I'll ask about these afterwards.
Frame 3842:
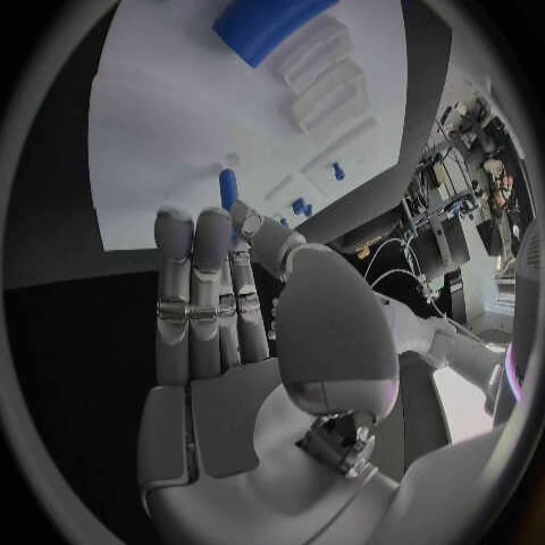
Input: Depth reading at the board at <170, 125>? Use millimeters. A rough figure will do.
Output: 82mm, roughly.
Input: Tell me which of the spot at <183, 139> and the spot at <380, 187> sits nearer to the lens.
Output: The spot at <183, 139>, it seems.
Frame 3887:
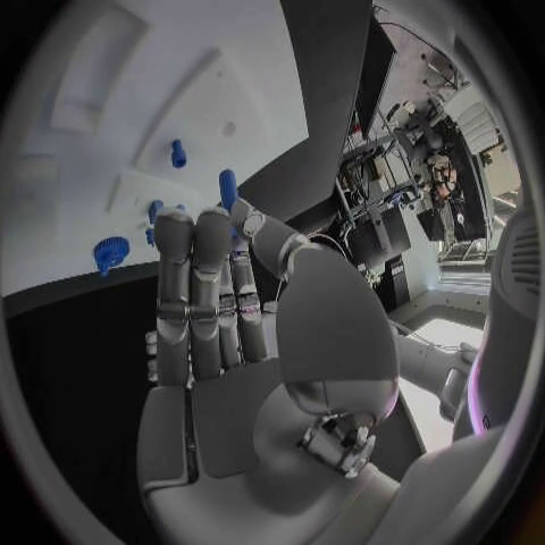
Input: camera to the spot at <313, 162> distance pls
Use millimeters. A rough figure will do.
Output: 270mm from the camera.
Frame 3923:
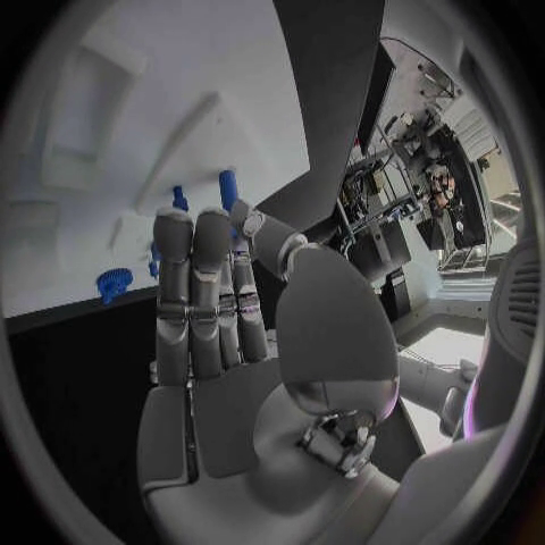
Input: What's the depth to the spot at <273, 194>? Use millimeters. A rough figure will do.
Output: 232mm.
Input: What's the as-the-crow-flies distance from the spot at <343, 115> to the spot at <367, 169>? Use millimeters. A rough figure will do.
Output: Approximately 1167mm.
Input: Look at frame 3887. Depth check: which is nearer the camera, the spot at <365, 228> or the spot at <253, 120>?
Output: The spot at <253, 120> is closer to the camera.
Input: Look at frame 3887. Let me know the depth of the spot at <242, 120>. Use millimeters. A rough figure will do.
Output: Somewhere near 123mm.
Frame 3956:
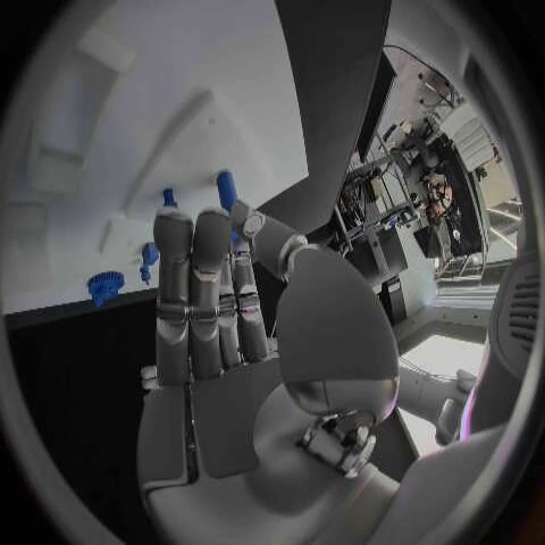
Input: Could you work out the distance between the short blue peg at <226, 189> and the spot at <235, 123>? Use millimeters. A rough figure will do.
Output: Around 43mm, point to point.
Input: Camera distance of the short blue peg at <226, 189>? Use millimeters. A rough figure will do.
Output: I'd estimate 117mm.
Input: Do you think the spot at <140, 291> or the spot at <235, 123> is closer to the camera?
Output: The spot at <235, 123> is the nearer one.
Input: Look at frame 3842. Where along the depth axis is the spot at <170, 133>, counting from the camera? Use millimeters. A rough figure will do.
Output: 87mm from the camera.
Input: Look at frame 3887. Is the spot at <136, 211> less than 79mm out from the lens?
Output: No.
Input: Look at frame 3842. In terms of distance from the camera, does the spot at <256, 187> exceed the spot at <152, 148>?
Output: Yes.
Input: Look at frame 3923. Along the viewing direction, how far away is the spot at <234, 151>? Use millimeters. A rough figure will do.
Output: The camera is 117mm from the spot at <234, 151>.
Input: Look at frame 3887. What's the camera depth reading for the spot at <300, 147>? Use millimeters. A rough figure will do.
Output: Approximately 208mm.
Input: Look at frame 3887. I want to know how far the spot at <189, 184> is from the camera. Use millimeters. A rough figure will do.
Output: Around 169mm.
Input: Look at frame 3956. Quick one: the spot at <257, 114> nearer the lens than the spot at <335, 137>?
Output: Yes.
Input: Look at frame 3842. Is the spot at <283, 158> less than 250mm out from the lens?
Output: Yes.
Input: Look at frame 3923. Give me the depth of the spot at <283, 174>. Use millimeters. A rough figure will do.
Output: That's 188mm.
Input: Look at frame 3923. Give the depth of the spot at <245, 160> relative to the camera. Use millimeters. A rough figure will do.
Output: Estimated at 134mm.
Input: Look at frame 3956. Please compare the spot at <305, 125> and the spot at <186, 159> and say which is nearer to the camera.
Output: Pretty sure it's the spot at <186, 159>.
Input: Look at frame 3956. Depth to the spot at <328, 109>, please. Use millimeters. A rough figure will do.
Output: 103mm or so.
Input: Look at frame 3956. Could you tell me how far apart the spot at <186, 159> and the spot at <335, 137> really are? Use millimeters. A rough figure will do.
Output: The distance is about 158mm.
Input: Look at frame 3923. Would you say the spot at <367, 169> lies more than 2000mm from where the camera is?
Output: No.
